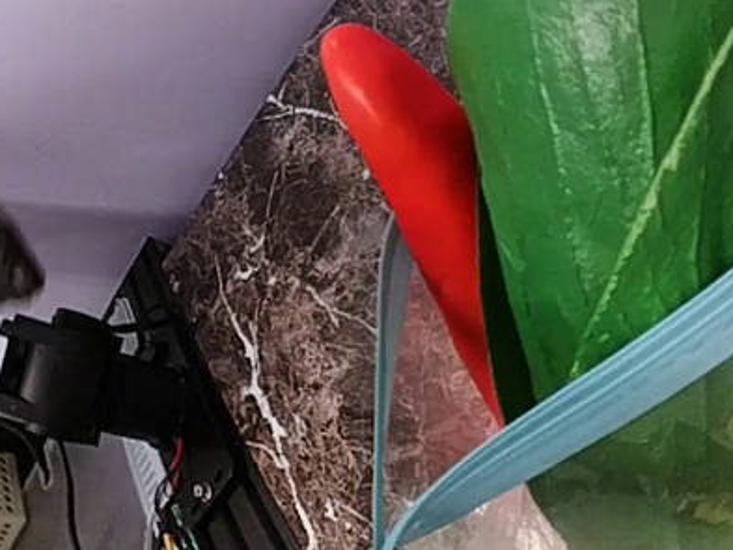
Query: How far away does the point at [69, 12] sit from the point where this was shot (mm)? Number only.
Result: 473
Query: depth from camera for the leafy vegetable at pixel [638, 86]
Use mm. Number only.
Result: 71
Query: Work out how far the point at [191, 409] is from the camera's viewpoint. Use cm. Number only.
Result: 46.2
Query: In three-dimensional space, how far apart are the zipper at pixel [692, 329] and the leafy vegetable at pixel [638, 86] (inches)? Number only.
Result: 1.2
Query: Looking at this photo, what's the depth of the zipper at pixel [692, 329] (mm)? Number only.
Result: 74
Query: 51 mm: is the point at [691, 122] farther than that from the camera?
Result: Yes.
